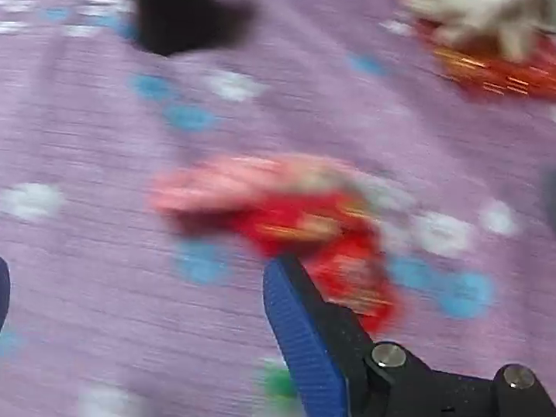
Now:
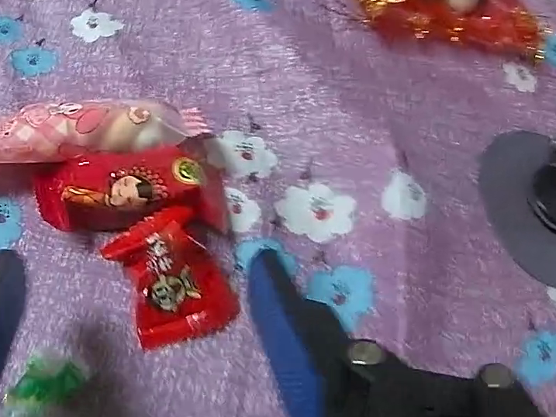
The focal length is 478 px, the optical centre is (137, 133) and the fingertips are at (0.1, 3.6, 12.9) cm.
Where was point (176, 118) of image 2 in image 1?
[333, 167]
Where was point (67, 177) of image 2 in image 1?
[264, 220]
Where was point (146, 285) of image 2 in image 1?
[343, 297]
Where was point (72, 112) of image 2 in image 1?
[264, 166]
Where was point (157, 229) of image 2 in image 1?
[343, 254]
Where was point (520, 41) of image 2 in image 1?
out of view
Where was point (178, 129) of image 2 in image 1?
[338, 176]
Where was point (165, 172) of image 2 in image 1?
[337, 210]
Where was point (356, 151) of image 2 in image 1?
[459, 186]
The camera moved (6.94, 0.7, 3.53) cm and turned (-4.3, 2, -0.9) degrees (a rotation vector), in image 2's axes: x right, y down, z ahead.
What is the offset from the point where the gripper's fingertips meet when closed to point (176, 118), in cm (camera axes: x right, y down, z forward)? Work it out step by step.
Match in image 1: (333, 167)
Lens distortion: too large to triangulate
Depth by eye ≈ 17.7 cm
Right of the camera = (x - centre x) · depth / focal length = (176 - 137) · 17.7 / 478 = 1.4 cm
Down from the camera = (y - centre y) · depth / focal length = (118 - 133) · 17.7 / 478 = -0.6 cm
Offset = (right, down, depth) - fingertips = (1.4, -0.6, 17.7) - (0.1, 3.6, 12.9) = (1.3, -4.2, 4.8) cm
Would closing now pinch that exact spot? no
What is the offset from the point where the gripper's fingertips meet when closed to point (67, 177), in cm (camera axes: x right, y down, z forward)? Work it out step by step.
Match in image 1: (264, 220)
Lens distortion: small
Without the rotation = (264, 220) rotated by (4.3, -2, 0.9) degrees = (244, 185)
Shift in x = 244 - 67 = 177 px
Pixels from centre = 244 - 137 = 107 px
Depth = (focal length · move right - pixels from centre · move ahead) / shift = (478 · 6.94 - 107 · 3.53) / 177 = (3317.32 - 377.71) / 177 = 2939.61 / 177 = 16.6 cm
Right of the camera = (x - centre x) · depth / focal length = (67 - 137) · 16.6 / 478 = -2.4 cm
Down from the camera = (y - centre y) · depth / focal length = (177 - 133) · 16.6 / 478 = 1.5 cm
Offset = (right, down, depth) - fingertips = (-2.4, 1.5, 16.6) - (0.1, 3.6, 12.9) = (-2.5, -2.1, 3.7) cm
Would closing now pinch that exact spot? no
